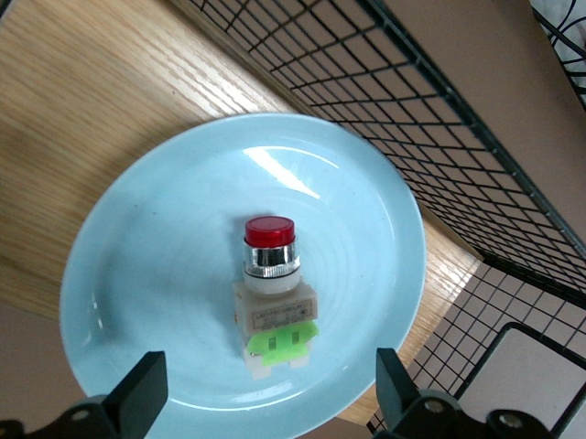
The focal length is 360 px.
Which way should the camera pan to bring the plate at (x=166, y=238) to the centre of the view, right or left? Left.
If I poke the plate at (x=166, y=238) on its right side, will it slide toward the centre of the photo? No.
